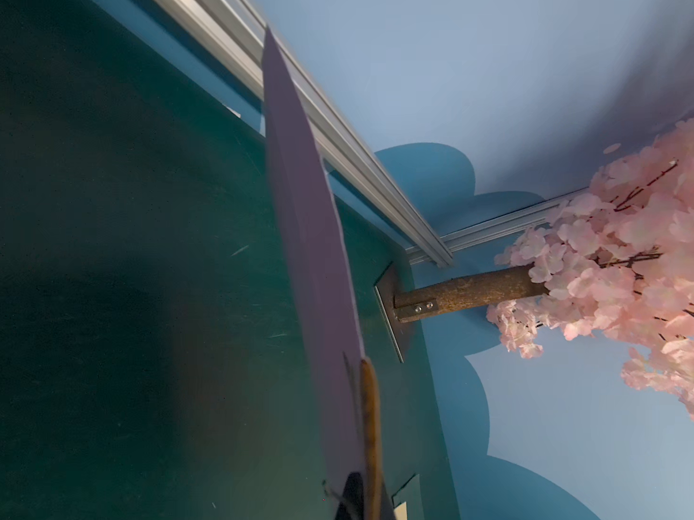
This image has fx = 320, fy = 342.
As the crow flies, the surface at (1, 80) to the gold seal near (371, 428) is 0.22 m.
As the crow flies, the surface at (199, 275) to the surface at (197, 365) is 0.06 m.
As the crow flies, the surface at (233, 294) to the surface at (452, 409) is 0.63 m.
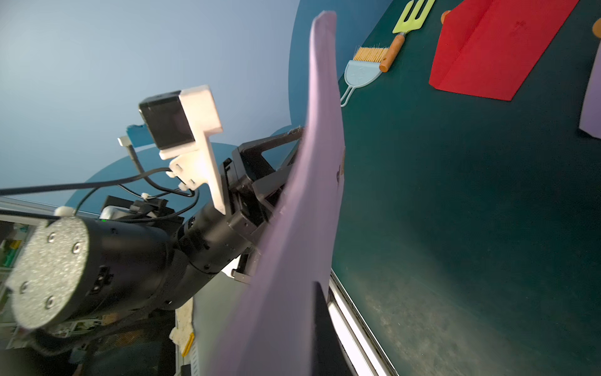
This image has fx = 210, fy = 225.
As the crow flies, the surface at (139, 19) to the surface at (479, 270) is 0.67 m.
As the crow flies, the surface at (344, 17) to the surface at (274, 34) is 0.19 m.
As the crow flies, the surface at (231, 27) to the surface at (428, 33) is 0.43 m.
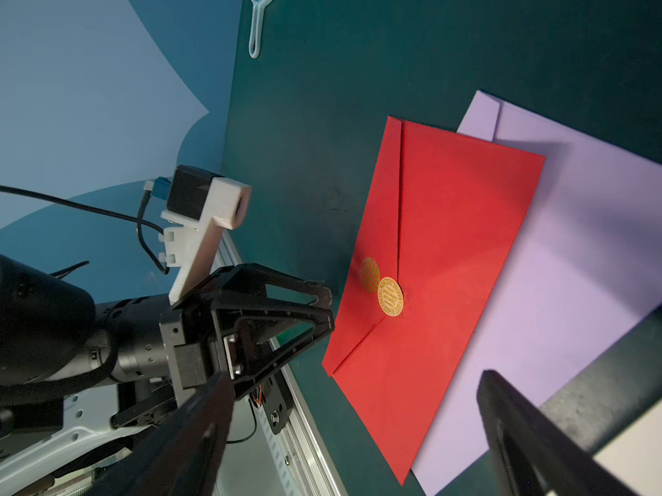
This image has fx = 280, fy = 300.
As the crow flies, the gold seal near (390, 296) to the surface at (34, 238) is 0.60 m.
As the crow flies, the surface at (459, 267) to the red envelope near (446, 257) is 0.01 m.
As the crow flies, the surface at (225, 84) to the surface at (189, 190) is 0.35 m.
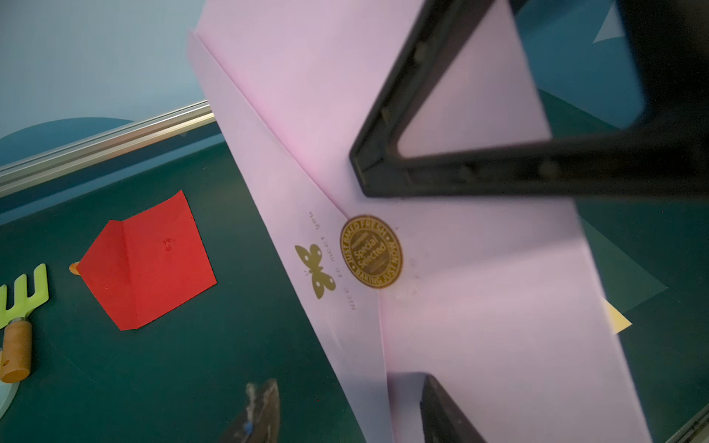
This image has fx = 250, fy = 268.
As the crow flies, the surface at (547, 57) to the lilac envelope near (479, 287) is 0.72 m.
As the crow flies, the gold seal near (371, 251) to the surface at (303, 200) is 0.04 m.
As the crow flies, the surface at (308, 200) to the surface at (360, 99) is 0.04 m.
